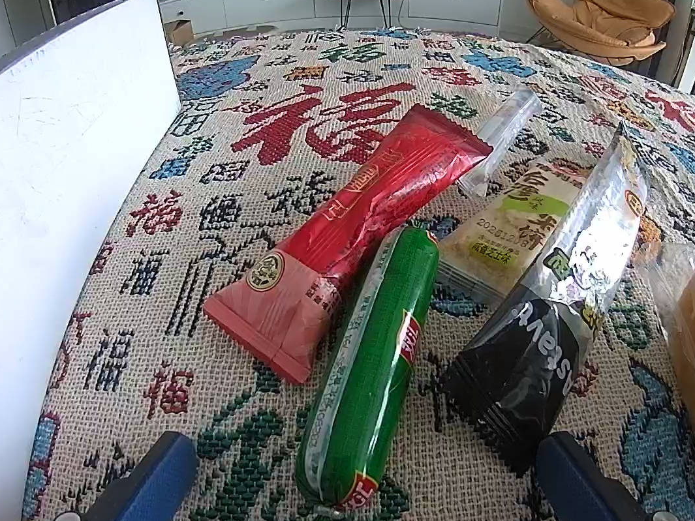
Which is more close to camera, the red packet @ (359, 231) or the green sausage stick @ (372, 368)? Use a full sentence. Between the green sausage stick @ (372, 368) and the red packet @ (359, 231), the nearer to the camera turns out to be the green sausage stick.
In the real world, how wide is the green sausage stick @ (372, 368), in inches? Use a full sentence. In reality, the green sausage stick @ (372, 368) is 0.9 inches wide.
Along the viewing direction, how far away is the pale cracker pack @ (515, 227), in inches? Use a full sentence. Along the camera's viewing axis, the pale cracker pack @ (515, 227) is 5.7 inches out.
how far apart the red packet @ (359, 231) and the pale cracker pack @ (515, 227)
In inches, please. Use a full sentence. The direct distance between the red packet @ (359, 231) and the pale cracker pack @ (515, 227) works out to 2.5 inches.
